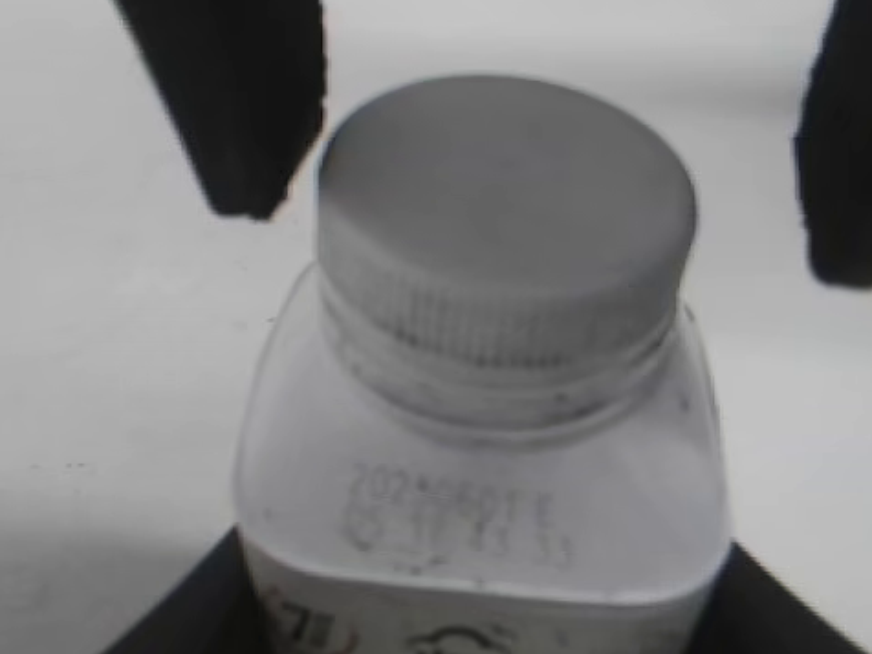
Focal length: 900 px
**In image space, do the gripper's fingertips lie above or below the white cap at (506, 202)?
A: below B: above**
A: below

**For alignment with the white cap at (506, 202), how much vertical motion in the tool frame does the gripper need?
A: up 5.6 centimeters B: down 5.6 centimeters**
A: up 5.6 centimeters

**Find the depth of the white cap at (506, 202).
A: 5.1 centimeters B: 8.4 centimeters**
B: 8.4 centimeters

